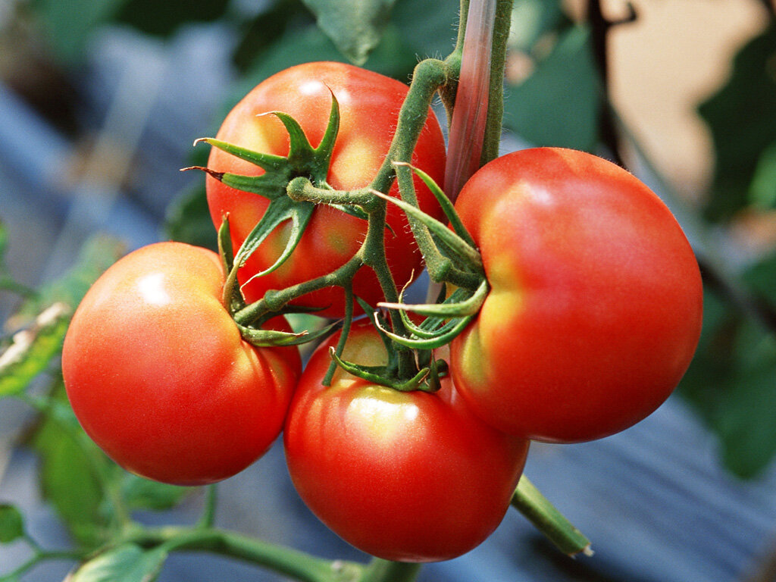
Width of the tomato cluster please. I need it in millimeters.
182 mm
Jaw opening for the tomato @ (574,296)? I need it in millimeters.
73 mm
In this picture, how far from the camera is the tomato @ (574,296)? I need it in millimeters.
273 mm
